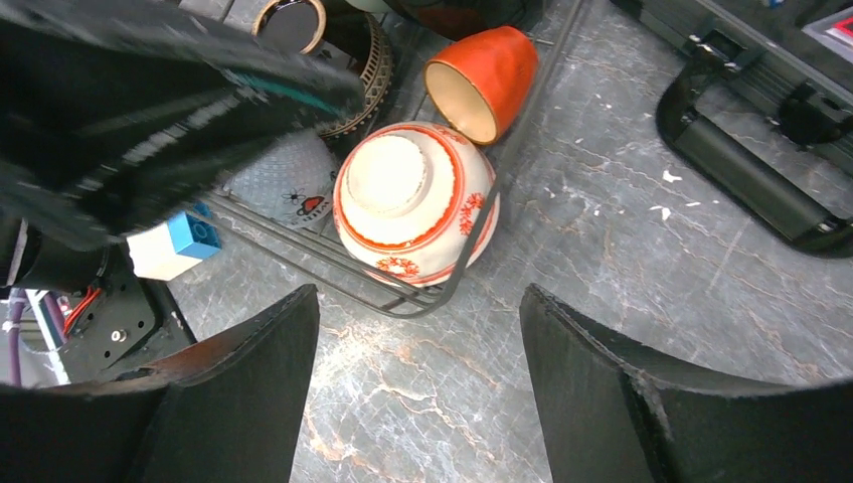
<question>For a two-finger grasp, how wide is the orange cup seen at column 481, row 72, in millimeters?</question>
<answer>70 millimeters</answer>
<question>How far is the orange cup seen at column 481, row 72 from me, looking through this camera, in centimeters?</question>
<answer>25.2 centimeters</answer>
